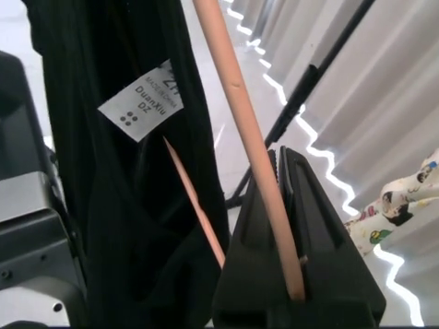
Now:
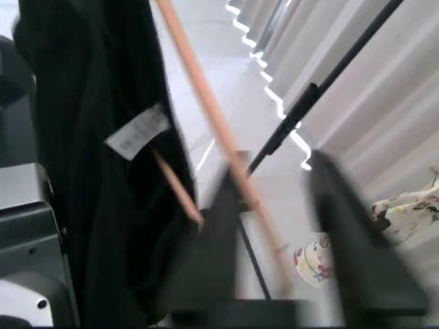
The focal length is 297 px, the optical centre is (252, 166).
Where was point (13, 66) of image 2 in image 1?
[7, 78]
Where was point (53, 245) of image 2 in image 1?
[64, 250]
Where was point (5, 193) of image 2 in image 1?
[12, 204]
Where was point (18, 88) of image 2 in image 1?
[14, 99]
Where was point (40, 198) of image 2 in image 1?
[45, 205]
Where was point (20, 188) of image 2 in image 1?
[25, 197]
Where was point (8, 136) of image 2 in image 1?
[9, 148]
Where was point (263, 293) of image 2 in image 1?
hidden
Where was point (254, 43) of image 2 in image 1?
[249, 31]
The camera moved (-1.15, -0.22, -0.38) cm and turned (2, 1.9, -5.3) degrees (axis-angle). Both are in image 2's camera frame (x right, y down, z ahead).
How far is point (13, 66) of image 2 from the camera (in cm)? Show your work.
Match in image 1: (7, 78)
Lens distortion: too large to triangulate
Estimated depth ≈ 37.6 cm
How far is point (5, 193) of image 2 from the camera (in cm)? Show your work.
Match in image 1: (12, 204)
Lens distortion: too large to triangulate
Estimated depth ≈ 30.0 cm
